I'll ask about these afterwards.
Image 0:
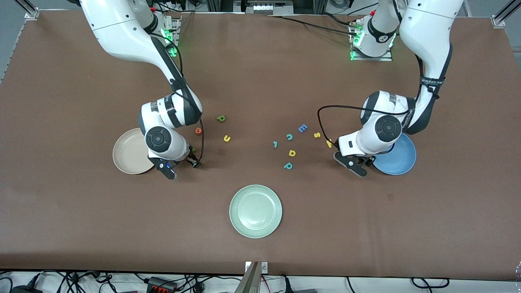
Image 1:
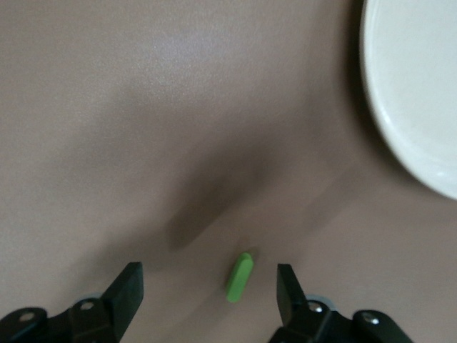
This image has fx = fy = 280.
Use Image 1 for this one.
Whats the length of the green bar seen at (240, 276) 3.3 centimeters
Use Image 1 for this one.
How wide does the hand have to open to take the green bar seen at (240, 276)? 1.2 centimeters
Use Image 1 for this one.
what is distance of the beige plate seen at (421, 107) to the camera 16.9 centimeters
